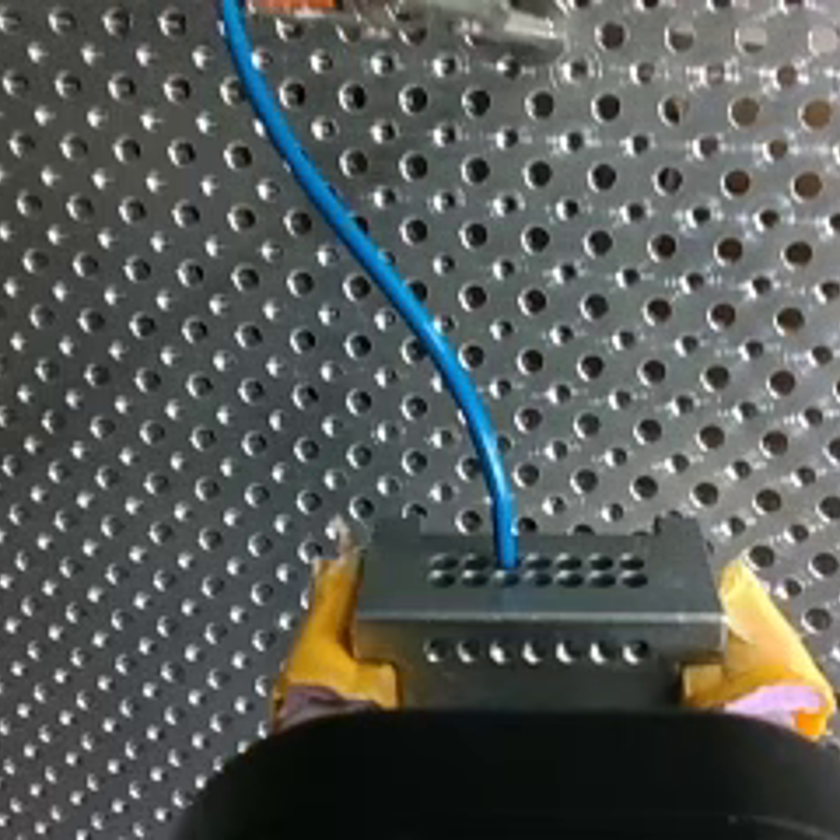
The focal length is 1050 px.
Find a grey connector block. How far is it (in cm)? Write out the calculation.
Position in the image: (572, 631)
Edge pixels: (354, 617), (722, 612)
Apparent span = √((722 − 354)² + (617 − 612)²) = 368 px
Actual span ≈ 4.3 cm
Distance = focal length × actual span / apparent span = 1050 × 4.3 / 368 = 12.3 cm
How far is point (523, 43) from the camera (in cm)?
28.9
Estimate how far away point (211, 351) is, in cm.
37.0
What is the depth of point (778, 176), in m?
0.309
